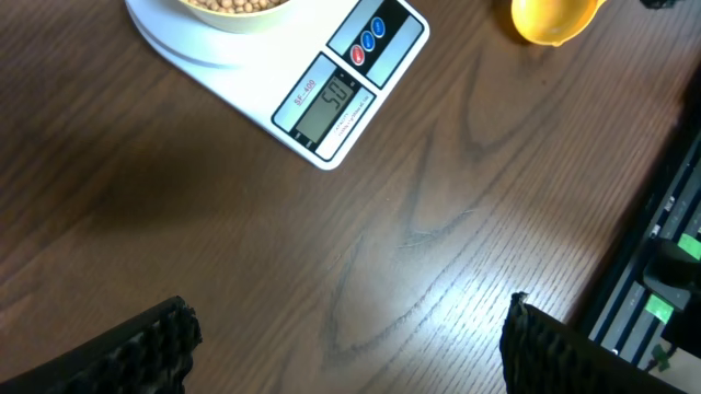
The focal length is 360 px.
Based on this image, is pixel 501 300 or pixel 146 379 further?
pixel 501 300

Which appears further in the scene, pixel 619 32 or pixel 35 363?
pixel 619 32

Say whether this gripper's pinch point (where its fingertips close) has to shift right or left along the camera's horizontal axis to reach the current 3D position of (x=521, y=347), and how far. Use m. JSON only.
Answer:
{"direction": "right", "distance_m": 0.045}

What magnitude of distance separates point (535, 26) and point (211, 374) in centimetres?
39.9

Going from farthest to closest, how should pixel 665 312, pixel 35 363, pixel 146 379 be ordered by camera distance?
pixel 665 312 → pixel 35 363 → pixel 146 379

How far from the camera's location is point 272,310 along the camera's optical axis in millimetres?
280

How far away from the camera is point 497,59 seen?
317 millimetres

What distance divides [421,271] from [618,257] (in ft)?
0.58

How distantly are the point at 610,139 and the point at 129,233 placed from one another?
16.61 inches

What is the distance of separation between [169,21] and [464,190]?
26.0 cm

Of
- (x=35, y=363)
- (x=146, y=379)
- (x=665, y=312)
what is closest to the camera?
(x=146, y=379)

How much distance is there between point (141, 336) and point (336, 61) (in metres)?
0.24

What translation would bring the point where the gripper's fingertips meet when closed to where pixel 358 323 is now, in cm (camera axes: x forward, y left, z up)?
(19.4, -0.5, -6.9)

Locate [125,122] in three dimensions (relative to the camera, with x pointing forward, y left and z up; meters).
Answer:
(0.273, 0.176, 0.058)

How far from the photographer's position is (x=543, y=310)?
311mm

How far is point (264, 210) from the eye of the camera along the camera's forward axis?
0.930ft

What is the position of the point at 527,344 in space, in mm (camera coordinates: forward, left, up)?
(90, -44, -38)

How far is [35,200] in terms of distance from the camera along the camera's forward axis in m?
0.26

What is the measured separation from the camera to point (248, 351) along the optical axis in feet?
0.91

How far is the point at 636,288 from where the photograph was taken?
0.30 meters

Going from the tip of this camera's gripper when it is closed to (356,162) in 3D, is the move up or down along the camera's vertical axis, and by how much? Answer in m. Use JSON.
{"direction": "up", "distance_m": 0.062}

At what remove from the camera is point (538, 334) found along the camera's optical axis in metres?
0.09

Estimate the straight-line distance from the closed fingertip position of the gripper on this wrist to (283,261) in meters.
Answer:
0.20

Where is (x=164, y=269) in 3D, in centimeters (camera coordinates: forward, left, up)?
(27.1, 14.4, -5.6)

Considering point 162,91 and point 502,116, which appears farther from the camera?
point 502,116

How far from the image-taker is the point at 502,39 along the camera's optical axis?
0.32m

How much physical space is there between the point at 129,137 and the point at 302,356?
218mm
